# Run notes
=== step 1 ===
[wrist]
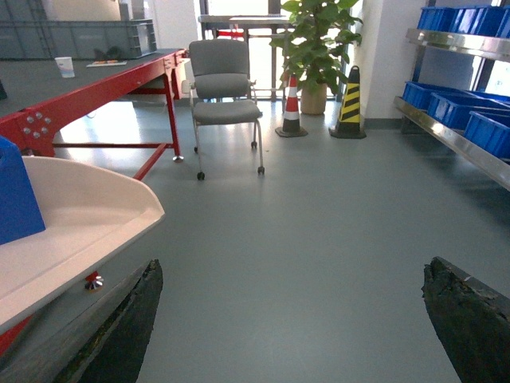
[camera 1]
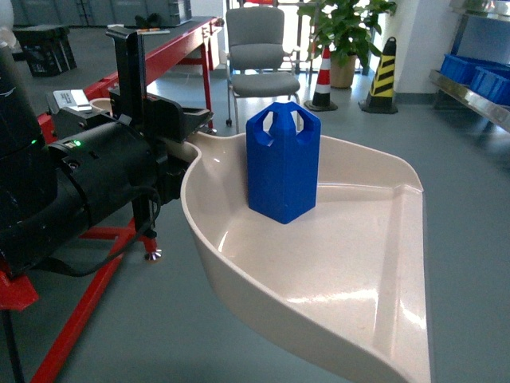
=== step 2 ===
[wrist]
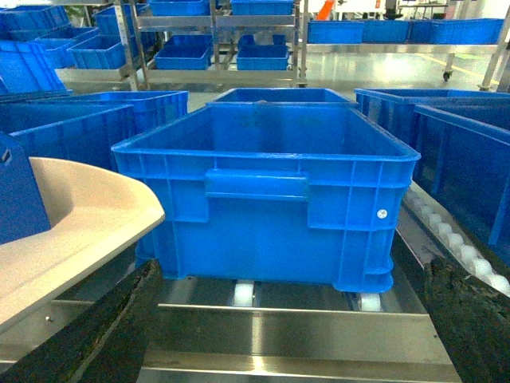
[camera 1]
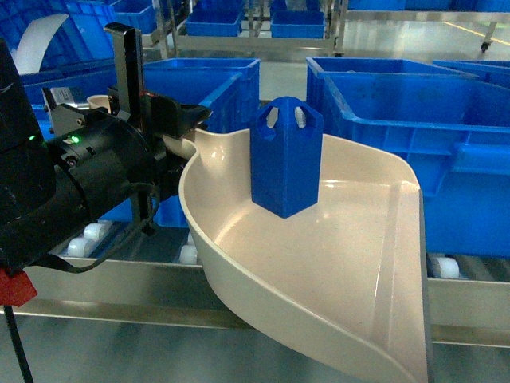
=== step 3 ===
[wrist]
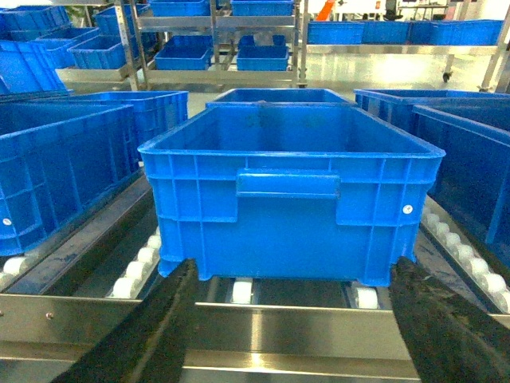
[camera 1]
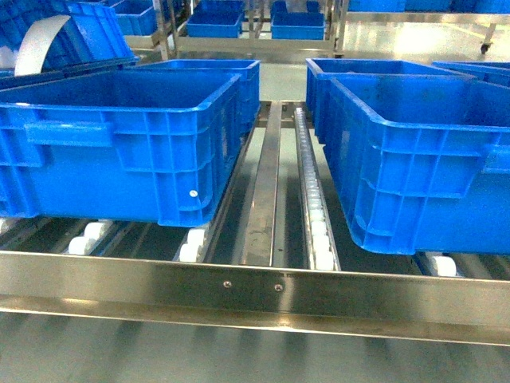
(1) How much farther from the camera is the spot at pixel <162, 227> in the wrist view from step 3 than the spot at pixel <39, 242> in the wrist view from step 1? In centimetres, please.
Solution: 8.9 centimetres
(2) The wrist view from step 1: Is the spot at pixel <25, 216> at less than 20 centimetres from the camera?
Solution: no
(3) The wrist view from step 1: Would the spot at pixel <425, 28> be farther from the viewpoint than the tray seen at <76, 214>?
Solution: yes
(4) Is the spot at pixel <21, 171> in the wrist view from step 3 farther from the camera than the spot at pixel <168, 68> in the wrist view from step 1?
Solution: no
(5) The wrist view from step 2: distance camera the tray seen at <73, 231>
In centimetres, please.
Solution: ~29.0 centimetres
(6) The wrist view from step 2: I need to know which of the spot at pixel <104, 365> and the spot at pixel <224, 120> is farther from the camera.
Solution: the spot at pixel <224, 120>
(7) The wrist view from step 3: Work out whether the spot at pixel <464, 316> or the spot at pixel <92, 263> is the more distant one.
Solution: the spot at pixel <92, 263>
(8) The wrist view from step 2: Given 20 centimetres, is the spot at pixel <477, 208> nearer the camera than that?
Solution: no
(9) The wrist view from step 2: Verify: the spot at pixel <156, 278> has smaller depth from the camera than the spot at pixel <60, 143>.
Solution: yes
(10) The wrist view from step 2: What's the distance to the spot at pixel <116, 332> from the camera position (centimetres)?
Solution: ~7.5 centimetres
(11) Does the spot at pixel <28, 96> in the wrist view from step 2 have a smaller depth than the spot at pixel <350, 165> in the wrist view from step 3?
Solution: no
